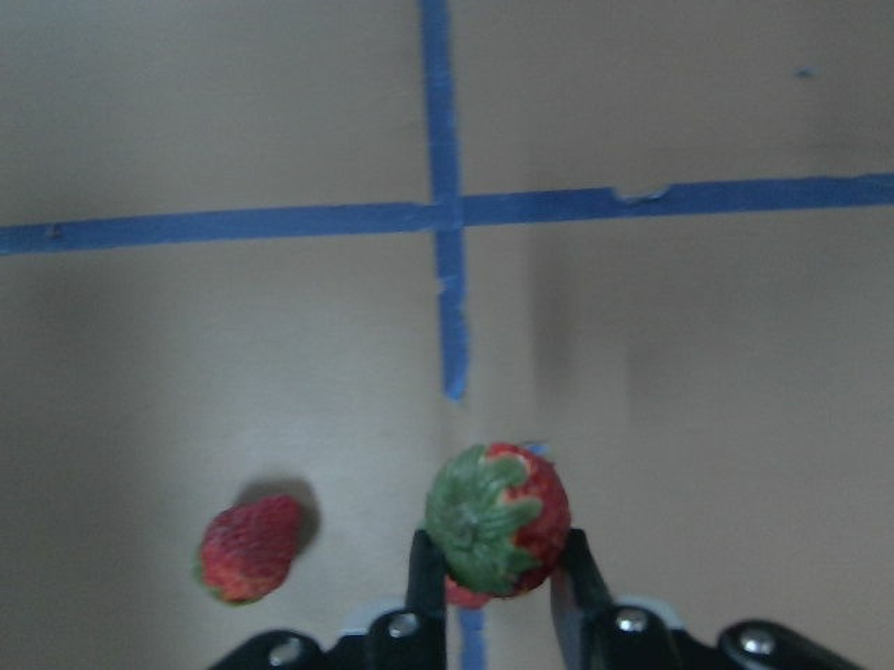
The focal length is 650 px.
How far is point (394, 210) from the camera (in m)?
0.21
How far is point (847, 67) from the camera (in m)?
0.19
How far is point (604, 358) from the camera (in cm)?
20.6
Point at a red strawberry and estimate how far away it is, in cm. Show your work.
Location: (249, 543)
Opposite edges: (241, 602), (254, 503)
Apparent size = √((254 − 241)² + (602 − 503)²) = 100 px
Physical size ≈ 3.1 cm
Depth = focal length × physical size ÷ apparent size = 650 × 3.1 ÷ 100 = 20.1 cm
